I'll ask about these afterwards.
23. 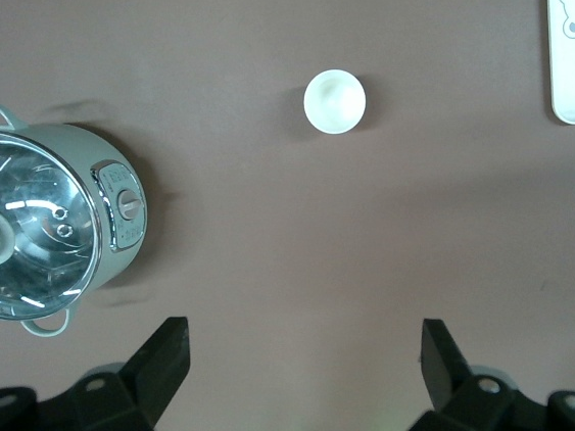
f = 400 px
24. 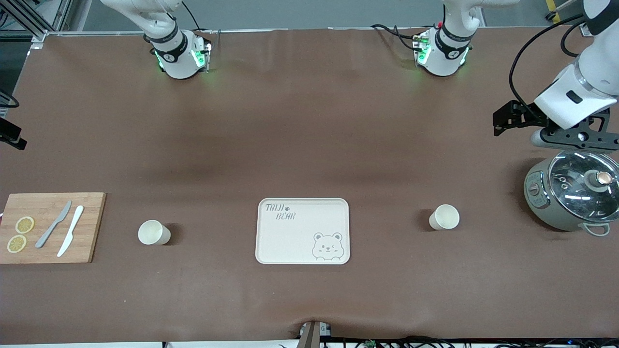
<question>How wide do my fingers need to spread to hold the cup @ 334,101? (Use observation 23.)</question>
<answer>~79 mm.</answer>
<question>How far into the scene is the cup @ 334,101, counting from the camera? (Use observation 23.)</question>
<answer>~524 mm.</answer>
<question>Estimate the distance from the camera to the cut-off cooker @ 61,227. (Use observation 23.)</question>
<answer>~550 mm.</answer>
